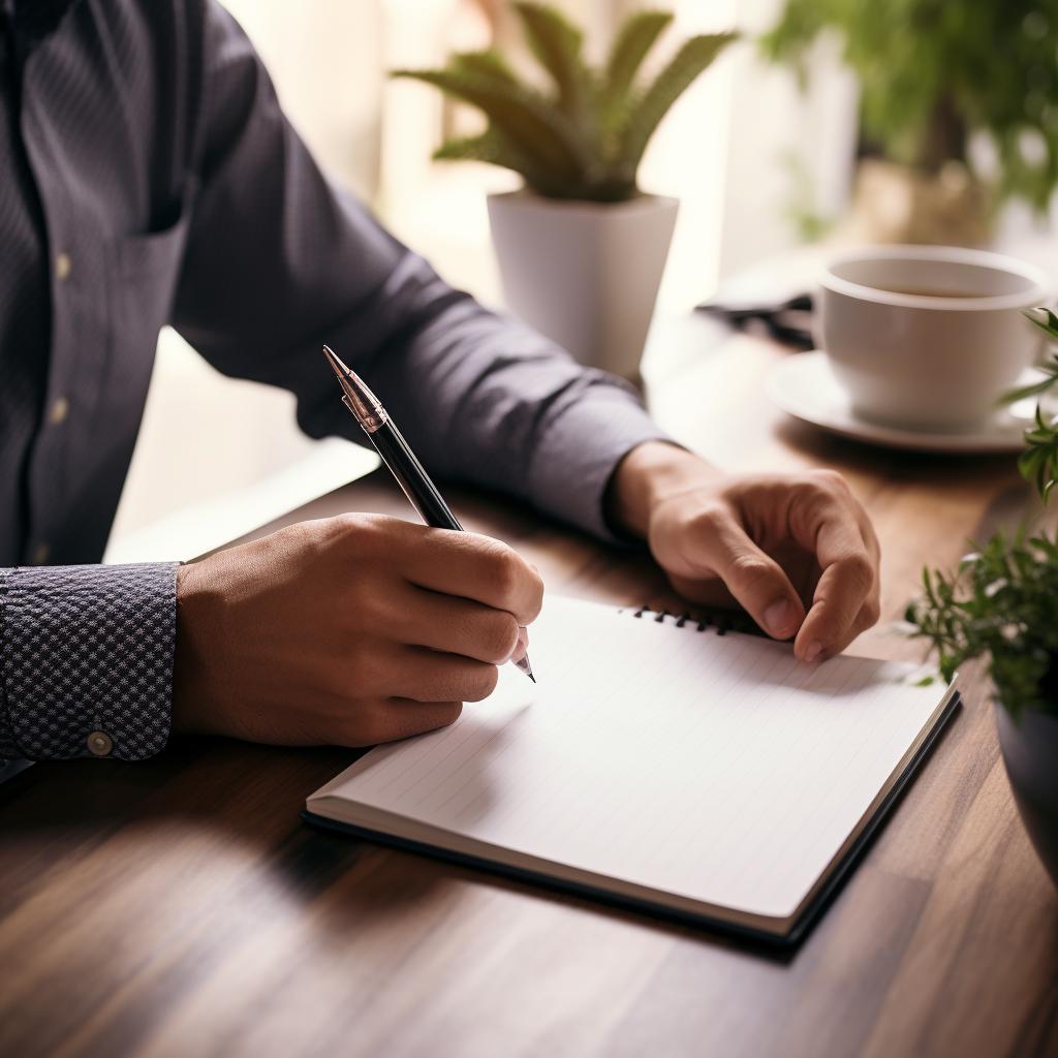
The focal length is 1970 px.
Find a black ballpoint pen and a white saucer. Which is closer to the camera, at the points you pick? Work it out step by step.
Black ballpoint pen: at (397, 456), depth ≈ 64.7 cm
White saucer: at (839, 417), depth ≈ 92.7 cm
Compare the depths: 64.7 < 92.7
Answer: black ballpoint pen
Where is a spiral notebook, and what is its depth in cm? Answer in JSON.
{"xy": [655, 772], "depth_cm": 60.2}
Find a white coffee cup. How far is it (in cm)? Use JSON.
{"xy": [928, 332], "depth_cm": 87.9}
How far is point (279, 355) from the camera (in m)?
0.956
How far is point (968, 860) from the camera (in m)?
0.575
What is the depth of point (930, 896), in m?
0.559
